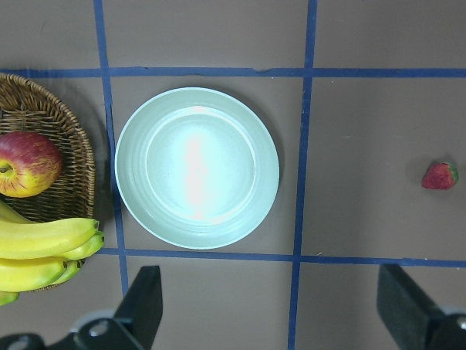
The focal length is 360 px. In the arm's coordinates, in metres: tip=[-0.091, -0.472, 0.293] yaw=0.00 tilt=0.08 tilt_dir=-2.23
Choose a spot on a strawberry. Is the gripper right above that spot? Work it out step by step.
Strawberry: at (441, 175)
Spot straight below the gripper: (269, 154)
Error right in the image ~ 0.196 m
Error up in the image ~ -0.024 m
Image right, in the arm's axes = (cos(yaw), sin(yaw)) = (cos(0.00), sin(0.00)) = (1.000, 0.000)
Image up, in the arm's axes = (-sin(yaw), cos(yaw)) = (0.000, 1.000)
Move = error right * image right + error up * image up = 0.196 * (1.000, 0.000) + (-0.024) * (0.000, 1.000) = (0.196, -0.024) m
Target = tip + move = (-0.091, -0.472) + (0.196, -0.024) = (0.105, -0.496) m
Distance to move = sqrt(0.196**2 + (-0.024)**2) = 0.197 m
Lined up (within 0.02 m)? 0.197 >= 0.02, so no
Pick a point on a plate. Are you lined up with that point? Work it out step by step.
Plate: at (198, 166)
Spot straight below the gripper: (269, 154)
Error right in the image ~ -0.088 m
Error up in the image ~ -0.017 m
Image right, in the arm's axes = (cos(yaw), sin(yaw)) = (cos(0.00), sin(0.00)) = (1.000, 0.000)
Image up, in the arm's axes = (-sin(yaw), cos(yaw)) = (0.000, 1.000)
Move = error right * image right + error up * image up = -0.088 * (1.000, 0.000) + (-0.017) * (0.000, 1.000) = (-0.088, -0.017) m
Target = tip + move = (-0.091, -0.472) + (-0.088, -0.017) = (-0.179, -0.489) m
Distance to move = sqrt((-0.088)**2 + (-0.017)**2) = 0.090 m
Lined up (within 0.02 m)? 0.090 >= 0.02, so no
